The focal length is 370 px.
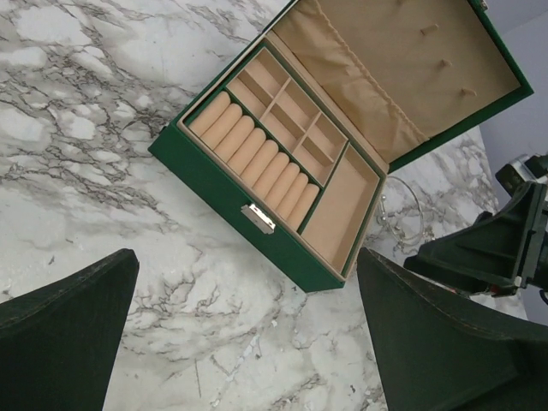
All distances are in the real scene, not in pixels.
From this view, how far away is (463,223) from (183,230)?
0.545 metres

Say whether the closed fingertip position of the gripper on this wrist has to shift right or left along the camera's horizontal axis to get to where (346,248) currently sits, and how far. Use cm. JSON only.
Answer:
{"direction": "right", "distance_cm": 9.0}

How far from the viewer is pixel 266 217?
34.4 cm

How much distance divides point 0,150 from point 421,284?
31.2cm

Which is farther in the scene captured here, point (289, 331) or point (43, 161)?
point (289, 331)

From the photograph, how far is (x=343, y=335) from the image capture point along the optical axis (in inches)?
17.22

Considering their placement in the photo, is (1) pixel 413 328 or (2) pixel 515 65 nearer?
(1) pixel 413 328

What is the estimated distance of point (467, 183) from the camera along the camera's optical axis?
0.737 m

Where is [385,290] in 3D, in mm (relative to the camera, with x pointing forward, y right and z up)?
(116, 35, -27)

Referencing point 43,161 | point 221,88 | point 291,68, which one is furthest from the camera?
point 291,68

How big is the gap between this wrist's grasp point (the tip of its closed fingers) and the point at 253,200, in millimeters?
193

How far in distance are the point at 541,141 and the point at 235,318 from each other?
2.508 feet

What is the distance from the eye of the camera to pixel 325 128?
41.9cm

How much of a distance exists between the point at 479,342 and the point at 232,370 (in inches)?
12.37

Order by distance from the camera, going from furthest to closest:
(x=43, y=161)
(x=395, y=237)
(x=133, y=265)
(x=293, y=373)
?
(x=395, y=237) > (x=293, y=373) > (x=43, y=161) > (x=133, y=265)

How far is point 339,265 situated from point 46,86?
32.0 cm

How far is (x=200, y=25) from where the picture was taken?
432 mm

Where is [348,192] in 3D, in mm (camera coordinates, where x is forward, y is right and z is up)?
(442, 88, 16)

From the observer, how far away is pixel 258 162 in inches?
14.25

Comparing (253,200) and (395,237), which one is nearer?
(253,200)

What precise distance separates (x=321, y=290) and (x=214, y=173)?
17.3 cm

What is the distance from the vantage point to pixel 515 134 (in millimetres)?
816

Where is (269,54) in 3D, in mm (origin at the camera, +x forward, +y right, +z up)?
(398, -5, 162)

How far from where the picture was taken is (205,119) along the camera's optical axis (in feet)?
1.088

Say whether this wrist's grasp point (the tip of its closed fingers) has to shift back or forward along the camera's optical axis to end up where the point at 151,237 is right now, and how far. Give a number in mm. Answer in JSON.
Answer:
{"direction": "forward", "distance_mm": 182}

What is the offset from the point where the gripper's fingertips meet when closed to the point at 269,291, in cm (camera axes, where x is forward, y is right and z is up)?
(24.3, 0.6, -7.0)

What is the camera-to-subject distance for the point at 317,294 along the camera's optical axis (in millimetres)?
430
